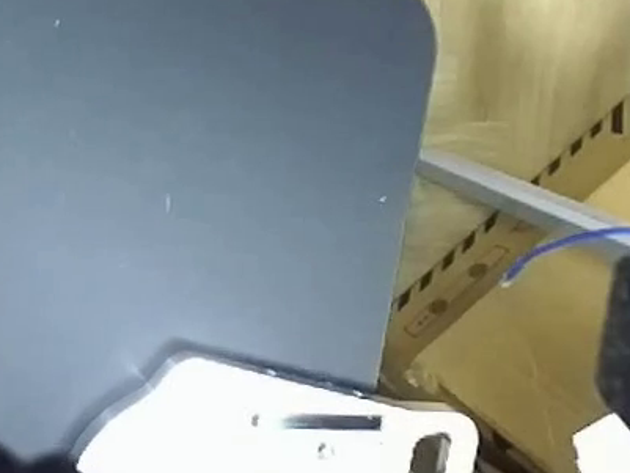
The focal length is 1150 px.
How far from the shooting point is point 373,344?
806mm

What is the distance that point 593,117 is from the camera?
1920 millimetres

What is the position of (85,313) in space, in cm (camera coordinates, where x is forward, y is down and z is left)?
(70.6, 4.8, 14.2)

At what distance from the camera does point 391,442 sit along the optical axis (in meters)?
0.808

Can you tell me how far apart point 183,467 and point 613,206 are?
0.994 m

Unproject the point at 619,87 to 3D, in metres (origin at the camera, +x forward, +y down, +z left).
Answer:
(1.927, -0.237, -0.465)

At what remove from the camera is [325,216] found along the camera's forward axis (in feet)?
2.506

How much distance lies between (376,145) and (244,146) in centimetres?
9.2

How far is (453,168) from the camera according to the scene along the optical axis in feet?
5.127

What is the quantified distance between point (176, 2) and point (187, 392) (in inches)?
9.56

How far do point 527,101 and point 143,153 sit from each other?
4.100 ft

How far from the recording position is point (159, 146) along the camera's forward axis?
27.50 inches

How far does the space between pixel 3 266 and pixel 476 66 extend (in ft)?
4.075

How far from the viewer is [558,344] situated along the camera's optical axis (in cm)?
148.5

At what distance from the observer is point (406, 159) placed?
2.554 feet

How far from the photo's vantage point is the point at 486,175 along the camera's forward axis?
1559 mm

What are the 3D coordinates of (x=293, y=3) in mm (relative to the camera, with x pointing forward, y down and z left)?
(714, -143, 14)

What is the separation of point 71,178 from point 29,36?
0.090 metres
